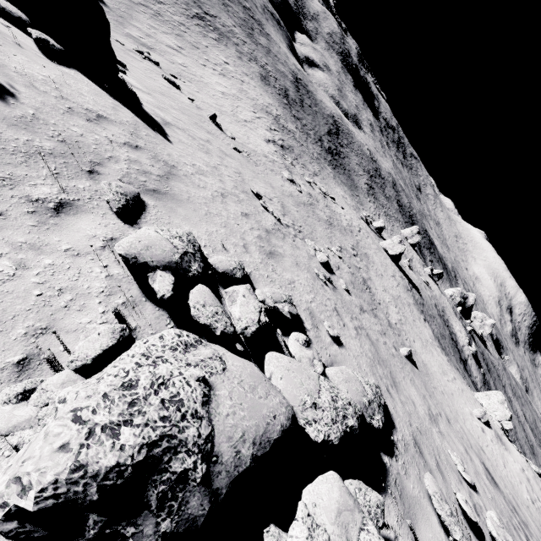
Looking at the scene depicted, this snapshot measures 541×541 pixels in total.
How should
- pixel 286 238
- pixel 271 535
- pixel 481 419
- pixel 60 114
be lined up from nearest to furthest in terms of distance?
pixel 271 535 < pixel 60 114 < pixel 286 238 < pixel 481 419

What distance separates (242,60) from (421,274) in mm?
56676

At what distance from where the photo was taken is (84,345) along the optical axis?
9.78 feet

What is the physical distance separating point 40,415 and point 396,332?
1620 centimetres

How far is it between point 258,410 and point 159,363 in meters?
1.36

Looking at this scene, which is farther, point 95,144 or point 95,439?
point 95,144

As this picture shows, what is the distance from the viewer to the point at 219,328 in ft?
14.5

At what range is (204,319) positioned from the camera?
14.4ft

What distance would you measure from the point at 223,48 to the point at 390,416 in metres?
49.5

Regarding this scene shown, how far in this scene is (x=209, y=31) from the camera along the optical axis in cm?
3866

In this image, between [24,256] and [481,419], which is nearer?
[24,256]

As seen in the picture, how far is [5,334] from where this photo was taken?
9.59 feet

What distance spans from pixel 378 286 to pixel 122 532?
67.4 ft

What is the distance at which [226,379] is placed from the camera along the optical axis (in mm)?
3451

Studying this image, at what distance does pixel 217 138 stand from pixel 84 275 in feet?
48.4

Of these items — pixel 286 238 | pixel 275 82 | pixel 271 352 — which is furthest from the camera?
pixel 275 82

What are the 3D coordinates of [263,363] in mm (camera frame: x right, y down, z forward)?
(-136, 1750, 5113)

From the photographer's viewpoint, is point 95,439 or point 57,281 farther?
point 57,281

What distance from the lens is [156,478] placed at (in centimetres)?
237

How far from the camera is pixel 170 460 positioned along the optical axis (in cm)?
250

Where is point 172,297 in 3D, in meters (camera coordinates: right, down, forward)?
(-1.56, 0.44, 4.29)

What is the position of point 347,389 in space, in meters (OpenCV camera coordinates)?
(1.51, 2.34, 5.34)

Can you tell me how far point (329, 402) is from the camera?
14.5 feet
